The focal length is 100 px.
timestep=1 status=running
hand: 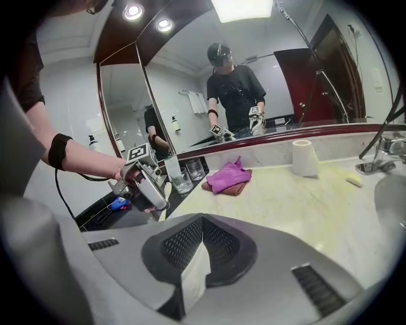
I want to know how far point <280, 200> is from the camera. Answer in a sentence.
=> Point <280, 200> lies at roughly 0.198 m from the camera.
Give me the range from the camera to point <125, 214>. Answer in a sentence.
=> The range from the camera to point <125, 214> is 0.363 m.
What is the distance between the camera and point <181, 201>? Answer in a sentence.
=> As far as I can tell, point <181, 201> is 0.352 m from the camera.
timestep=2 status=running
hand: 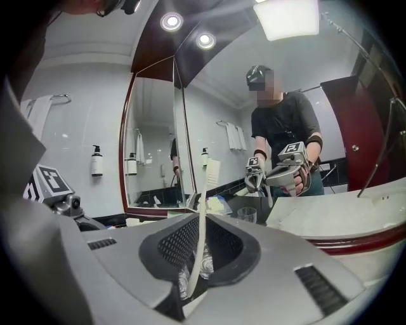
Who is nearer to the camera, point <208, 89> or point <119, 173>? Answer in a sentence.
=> Between point <119, 173> and point <208, 89>, the nearer to the camera turns out to be point <119, 173>.
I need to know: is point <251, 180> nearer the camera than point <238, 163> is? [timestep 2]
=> yes
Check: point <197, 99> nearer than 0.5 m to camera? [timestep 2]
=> no
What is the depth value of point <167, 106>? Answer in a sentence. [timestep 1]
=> From the lens, point <167, 106> is about 0.945 m away.
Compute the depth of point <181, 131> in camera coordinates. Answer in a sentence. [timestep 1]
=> The estimated depth of point <181, 131> from the camera is 1.099 m.
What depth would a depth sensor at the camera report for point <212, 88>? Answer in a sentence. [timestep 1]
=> As far as I can tell, point <212, 88> is 0.799 m from the camera.
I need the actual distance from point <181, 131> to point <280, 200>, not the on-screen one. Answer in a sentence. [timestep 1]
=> The real-world distance between point <181, 131> and point <280, 200> is approximately 1.128 m.
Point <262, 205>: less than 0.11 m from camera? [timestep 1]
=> no
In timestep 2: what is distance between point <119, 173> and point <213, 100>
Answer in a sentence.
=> Measured in 3D, the distance from point <119, 173> to point <213, 100> is 1.339 m.
